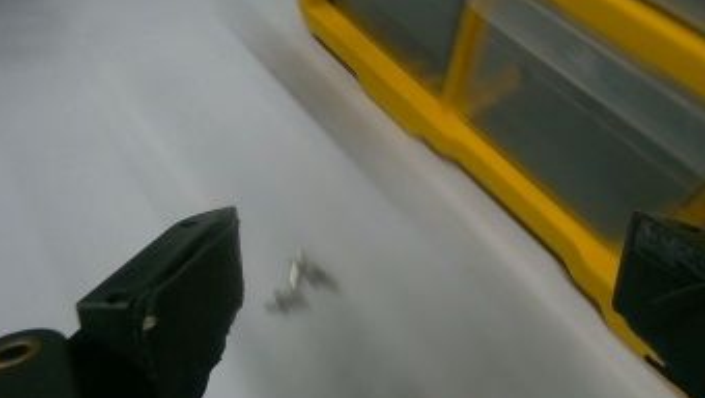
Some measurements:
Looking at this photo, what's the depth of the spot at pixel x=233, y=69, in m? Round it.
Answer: around 0.30 meters
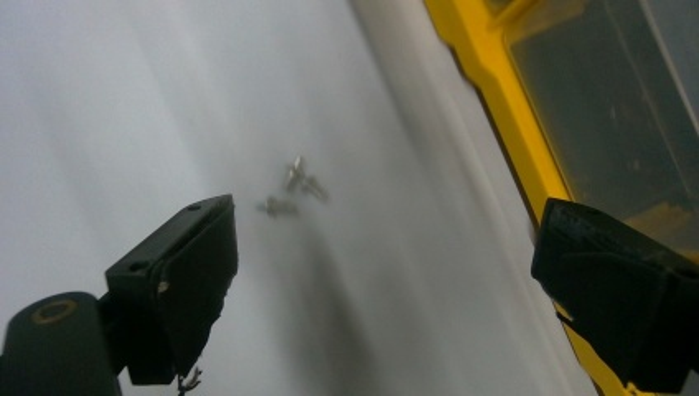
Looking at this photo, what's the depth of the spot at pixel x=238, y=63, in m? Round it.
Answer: around 0.17 meters
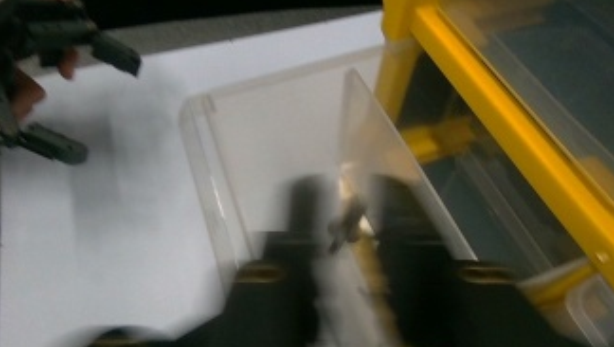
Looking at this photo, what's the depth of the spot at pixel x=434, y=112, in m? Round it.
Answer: around 0.25 meters
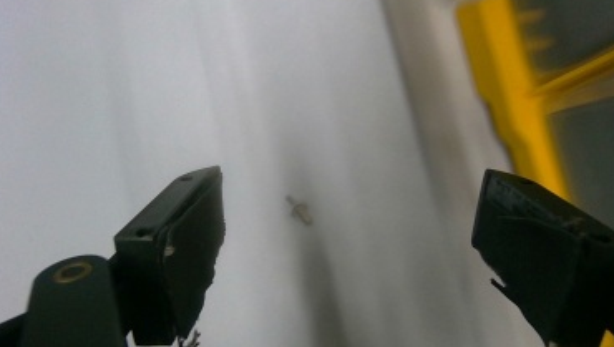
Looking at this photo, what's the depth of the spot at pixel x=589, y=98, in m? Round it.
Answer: around 0.15 meters
